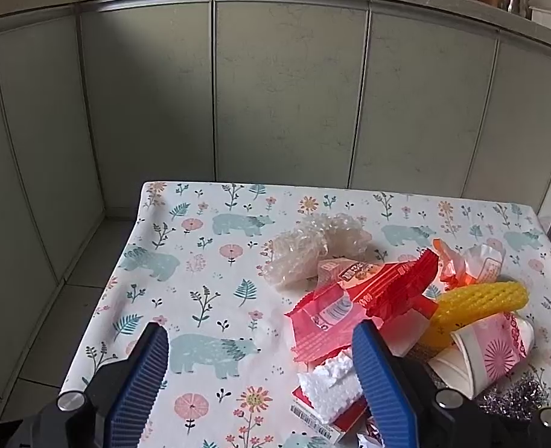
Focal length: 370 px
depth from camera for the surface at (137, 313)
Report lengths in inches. About 11.2 inches.
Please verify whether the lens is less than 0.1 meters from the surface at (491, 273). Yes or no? No.
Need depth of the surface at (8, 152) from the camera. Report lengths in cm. About 61.0 centimeters.
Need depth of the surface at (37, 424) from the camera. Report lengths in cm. About 6.0 centimeters.
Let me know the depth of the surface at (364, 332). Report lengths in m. About 0.109 meters.
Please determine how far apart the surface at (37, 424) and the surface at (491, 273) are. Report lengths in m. About 0.344 meters.
